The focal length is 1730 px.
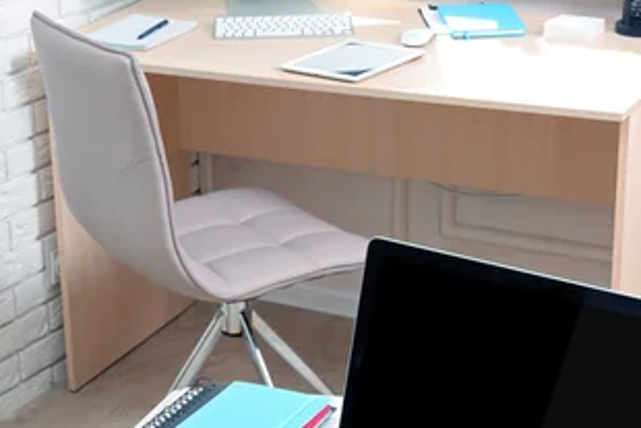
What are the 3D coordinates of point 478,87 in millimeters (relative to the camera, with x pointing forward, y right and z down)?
(3032, 275, -219)

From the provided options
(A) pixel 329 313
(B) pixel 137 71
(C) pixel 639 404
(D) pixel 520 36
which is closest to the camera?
(C) pixel 639 404

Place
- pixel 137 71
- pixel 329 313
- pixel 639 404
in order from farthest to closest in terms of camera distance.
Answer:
1. pixel 329 313
2. pixel 137 71
3. pixel 639 404

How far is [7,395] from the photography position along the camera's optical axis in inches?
137

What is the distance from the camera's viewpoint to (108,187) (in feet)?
9.72

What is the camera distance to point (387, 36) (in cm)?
340

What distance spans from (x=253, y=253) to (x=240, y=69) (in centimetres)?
34

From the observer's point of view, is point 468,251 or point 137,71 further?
point 468,251

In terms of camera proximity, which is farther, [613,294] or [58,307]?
[58,307]

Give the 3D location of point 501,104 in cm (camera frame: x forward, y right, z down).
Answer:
(296, 31, -19)

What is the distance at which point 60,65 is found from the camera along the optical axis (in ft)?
9.67

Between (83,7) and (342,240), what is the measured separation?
78 centimetres

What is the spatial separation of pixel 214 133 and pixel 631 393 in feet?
7.62

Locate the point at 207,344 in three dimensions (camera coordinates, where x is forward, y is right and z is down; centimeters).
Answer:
(329, -22, 25)

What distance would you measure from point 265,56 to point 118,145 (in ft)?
1.52

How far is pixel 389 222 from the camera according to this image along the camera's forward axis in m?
3.91

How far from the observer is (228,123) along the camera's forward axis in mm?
3813

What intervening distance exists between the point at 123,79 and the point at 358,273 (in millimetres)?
1241

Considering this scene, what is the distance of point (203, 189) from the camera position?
4.05m

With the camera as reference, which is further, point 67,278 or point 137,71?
point 67,278

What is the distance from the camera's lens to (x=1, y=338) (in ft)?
11.3

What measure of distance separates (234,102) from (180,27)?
37 centimetres

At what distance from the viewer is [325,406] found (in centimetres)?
192
